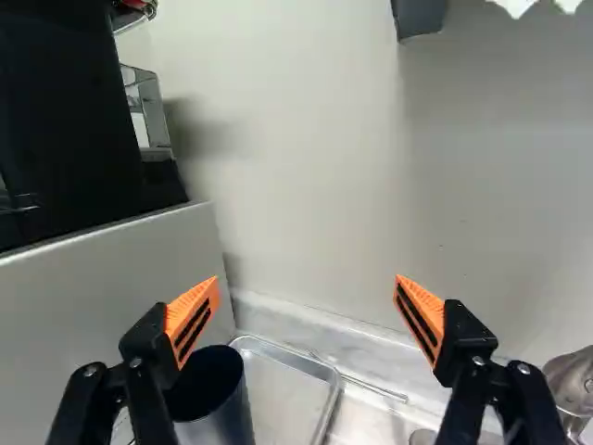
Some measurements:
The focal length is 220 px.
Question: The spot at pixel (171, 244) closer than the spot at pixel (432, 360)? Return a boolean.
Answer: False

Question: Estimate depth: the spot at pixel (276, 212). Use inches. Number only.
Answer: 16.4

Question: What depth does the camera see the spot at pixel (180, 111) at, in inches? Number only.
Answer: 17.4

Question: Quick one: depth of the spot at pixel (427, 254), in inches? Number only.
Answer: 12.8

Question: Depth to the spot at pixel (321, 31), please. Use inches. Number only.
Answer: 11.6

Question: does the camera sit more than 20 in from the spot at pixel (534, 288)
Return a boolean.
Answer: False

